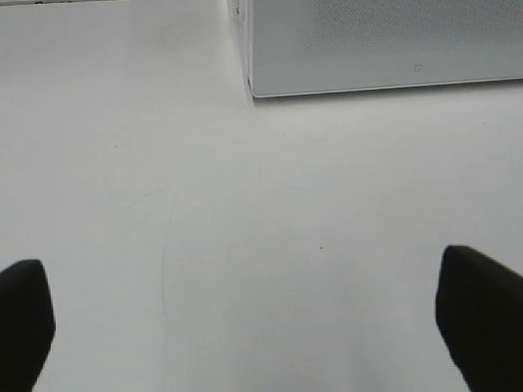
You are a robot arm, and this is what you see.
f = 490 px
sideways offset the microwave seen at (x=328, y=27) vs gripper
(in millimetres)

right 84

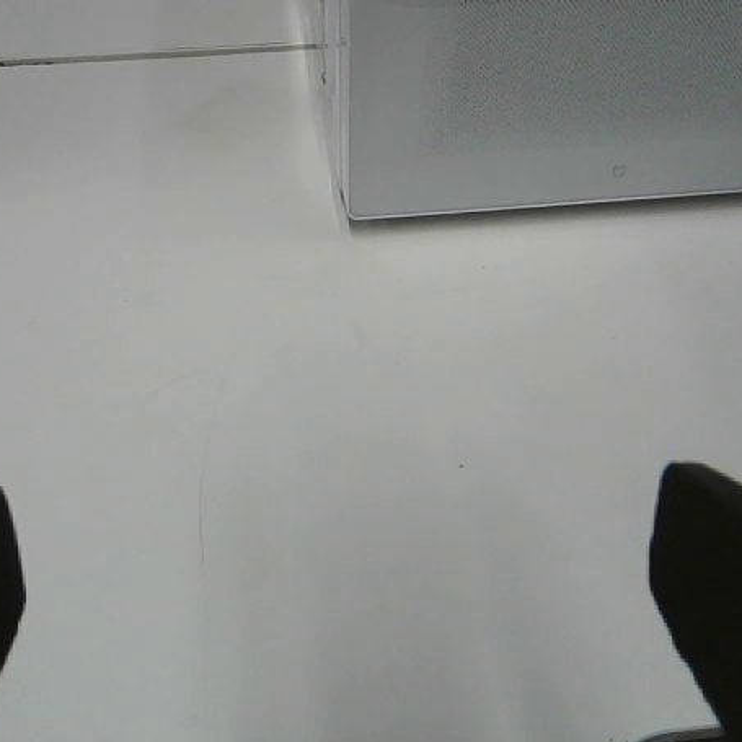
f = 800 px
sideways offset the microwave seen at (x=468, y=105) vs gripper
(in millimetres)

right 81

